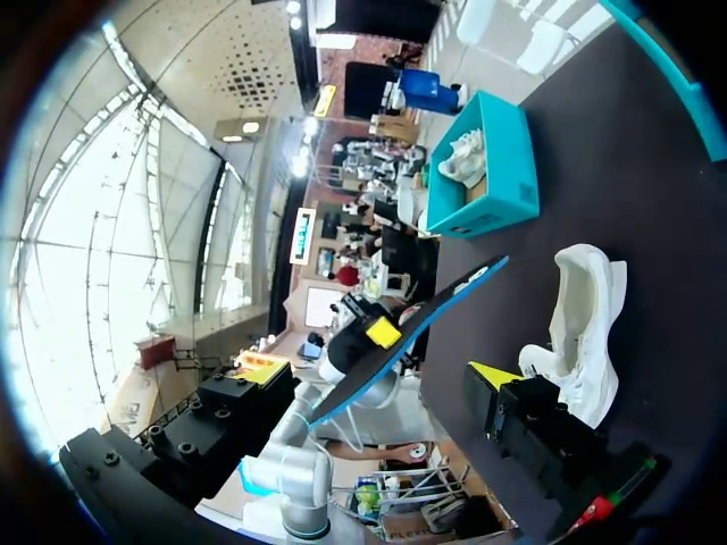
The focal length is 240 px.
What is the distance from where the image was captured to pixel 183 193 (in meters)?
3.901

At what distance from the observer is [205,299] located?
5057 mm

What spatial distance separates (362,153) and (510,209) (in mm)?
4367

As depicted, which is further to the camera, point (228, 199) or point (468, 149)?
point (228, 199)

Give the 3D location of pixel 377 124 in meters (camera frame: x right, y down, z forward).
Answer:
(-0.038, -3.323, 4.357)

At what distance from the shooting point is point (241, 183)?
5548mm

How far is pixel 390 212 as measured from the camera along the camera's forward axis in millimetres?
3168

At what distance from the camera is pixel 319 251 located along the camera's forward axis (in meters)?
6.925

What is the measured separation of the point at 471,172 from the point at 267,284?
7698 mm

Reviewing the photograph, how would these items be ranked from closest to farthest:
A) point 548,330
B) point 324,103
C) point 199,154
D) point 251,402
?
1. point 251,402
2. point 548,330
3. point 199,154
4. point 324,103

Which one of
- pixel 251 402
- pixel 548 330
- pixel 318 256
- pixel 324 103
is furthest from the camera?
pixel 318 256

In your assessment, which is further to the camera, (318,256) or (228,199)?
(318,256)

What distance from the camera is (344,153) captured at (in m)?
4.265

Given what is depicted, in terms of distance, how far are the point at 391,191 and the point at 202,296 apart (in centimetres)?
540.5

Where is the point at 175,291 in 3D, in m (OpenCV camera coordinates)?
(-4.710, 0.275, 4.030)

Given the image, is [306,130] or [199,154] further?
[306,130]

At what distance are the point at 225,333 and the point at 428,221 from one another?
21.928ft

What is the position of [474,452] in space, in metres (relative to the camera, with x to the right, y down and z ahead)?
(0.255, 0.466, 0.482)

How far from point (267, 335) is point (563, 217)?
8217 mm

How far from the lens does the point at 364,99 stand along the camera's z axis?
5053 mm

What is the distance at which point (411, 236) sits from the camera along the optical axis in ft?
6.552

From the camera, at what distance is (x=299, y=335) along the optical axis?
23.363ft

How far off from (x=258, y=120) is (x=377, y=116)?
3.357 m
